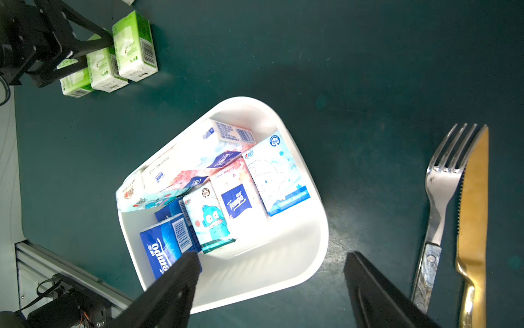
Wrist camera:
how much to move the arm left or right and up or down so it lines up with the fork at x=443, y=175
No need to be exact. 16 centimetres right and 0 centimetres up
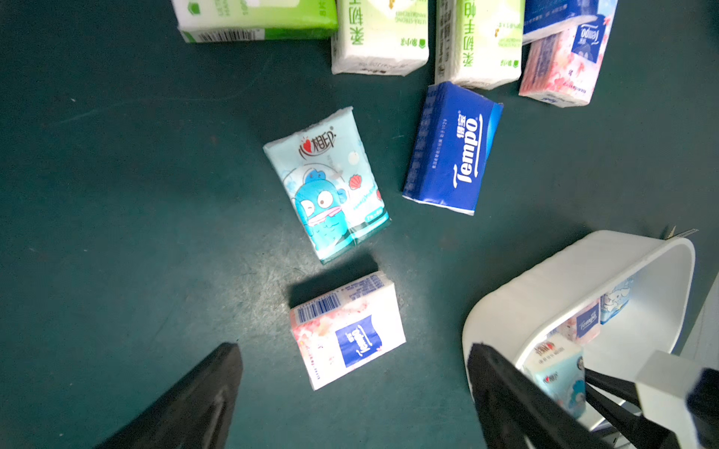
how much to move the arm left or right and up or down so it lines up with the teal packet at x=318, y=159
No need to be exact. 2 centimetres left and 5 centimetres up
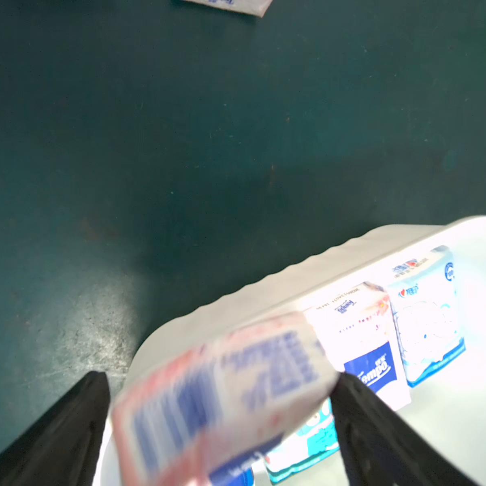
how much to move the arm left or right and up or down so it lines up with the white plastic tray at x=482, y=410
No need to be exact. 17 centimetres right and 8 centimetres down
